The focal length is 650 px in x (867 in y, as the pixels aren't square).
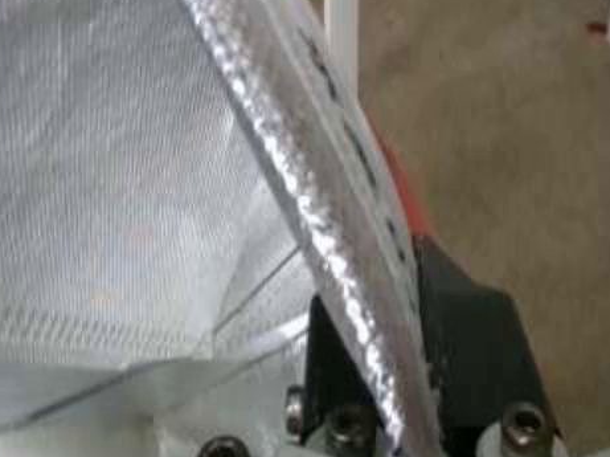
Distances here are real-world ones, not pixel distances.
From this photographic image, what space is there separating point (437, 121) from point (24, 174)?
92.8 centimetres

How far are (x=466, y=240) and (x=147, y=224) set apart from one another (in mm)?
744

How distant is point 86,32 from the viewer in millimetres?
185

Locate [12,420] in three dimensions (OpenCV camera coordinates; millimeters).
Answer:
(-101, 50, 228)

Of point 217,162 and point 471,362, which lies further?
point 217,162

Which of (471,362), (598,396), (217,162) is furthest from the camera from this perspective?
(598,396)

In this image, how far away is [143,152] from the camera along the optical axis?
0.203 m

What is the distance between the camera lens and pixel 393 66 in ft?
3.807

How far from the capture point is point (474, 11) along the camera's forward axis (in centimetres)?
122.7

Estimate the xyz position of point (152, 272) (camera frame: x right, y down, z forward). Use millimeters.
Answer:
(-51, 11, 221)

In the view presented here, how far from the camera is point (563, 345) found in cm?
78.3

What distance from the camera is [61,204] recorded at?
20.3 centimetres

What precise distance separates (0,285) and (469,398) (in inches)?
6.30

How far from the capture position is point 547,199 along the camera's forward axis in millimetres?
929

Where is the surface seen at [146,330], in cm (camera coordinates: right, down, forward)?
(-5.4, 2.7, 22.5)

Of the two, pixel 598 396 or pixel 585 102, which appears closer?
pixel 598 396

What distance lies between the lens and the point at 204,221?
0.708 feet

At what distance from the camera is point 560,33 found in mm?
1155

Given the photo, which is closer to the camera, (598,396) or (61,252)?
(61,252)

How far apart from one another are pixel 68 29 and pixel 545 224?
2.730 feet

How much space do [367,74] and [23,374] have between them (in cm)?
98.5

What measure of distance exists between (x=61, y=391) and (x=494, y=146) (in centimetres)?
88.9

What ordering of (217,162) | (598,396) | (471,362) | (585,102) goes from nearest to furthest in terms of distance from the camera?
(471,362) → (217,162) → (598,396) → (585,102)
